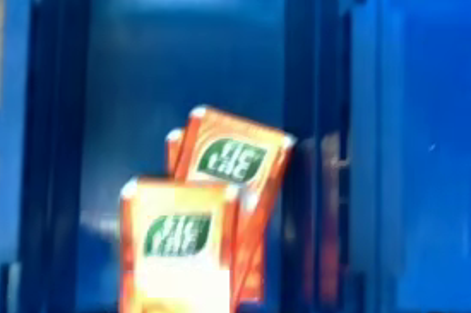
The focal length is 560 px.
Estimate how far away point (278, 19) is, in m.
0.23
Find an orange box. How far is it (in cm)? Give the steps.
Location: (177, 224)
Endpoints: (122, 279), (230, 281)
Size in pixels = √((230 - 122)² + (281 - 279)²) = 108 px
Real size ≈ 3.4 cm
Distance = focal length × real size / size in pixels = 560 × 3.4 / 108 = 17.6 cm
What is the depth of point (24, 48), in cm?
14.6
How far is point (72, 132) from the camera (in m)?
0.20
